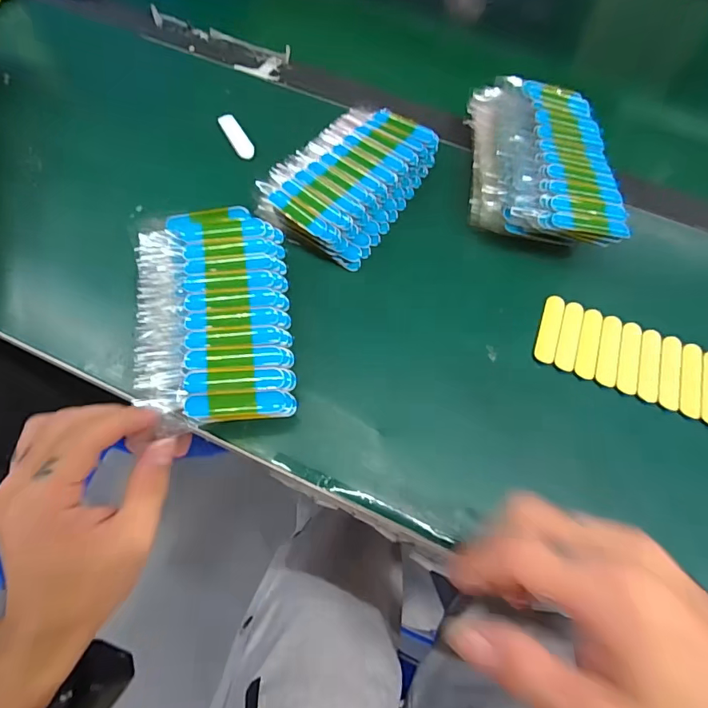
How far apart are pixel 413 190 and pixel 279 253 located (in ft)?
0.49

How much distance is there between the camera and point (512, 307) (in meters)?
0.37

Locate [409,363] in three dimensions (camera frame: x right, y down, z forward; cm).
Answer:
(4.2, 0.7, 35.1)

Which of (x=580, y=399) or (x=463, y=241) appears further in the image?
(x=463, y=241)

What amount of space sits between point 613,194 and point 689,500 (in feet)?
0.76

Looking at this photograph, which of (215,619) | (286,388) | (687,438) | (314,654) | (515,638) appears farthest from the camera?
(215,619)

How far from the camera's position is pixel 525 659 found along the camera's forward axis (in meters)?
0.18

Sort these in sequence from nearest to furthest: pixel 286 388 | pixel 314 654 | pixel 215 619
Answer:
1. pixel 286 388
2. pixel 314 654
3. pixel 215 619

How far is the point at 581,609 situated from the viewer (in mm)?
173

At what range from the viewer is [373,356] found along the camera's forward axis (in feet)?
1.16

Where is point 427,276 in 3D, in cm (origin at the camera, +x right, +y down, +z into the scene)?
(6.0, -6.5, 37.8)

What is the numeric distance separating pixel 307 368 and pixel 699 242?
1.211 feet

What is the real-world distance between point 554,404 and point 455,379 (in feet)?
0.23

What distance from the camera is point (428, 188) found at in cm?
41.6

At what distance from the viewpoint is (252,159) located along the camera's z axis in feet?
1.38

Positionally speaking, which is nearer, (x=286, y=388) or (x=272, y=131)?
(x=286, y=388)

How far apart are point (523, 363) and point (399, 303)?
0.10 meters

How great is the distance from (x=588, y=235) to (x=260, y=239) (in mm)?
250

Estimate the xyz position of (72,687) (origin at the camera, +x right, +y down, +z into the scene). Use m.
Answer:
(-0.158, 0.186, 0.257)

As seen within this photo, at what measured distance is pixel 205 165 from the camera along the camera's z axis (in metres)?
0.42

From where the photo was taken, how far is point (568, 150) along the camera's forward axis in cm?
37.6

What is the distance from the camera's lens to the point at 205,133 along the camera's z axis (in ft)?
1.40
